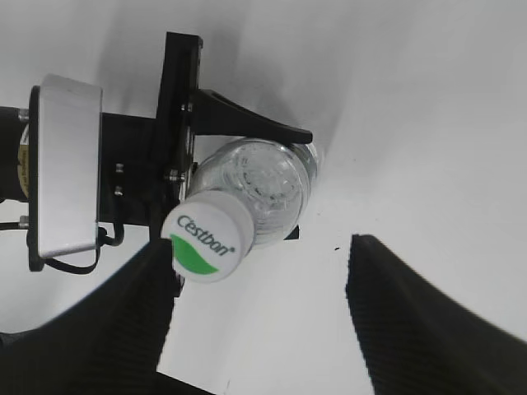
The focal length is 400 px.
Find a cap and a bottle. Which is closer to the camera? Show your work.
Cap: pixel (209, 230), depth ≈ 13.4 cm
Bottle: pixel (249, 191), depth ≈ 19.0 cm
Compare the depths: 13.4 < 19.0
Closer: cap
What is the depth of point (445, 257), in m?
0.298
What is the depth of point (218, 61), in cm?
30.7
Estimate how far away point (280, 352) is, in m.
0.342
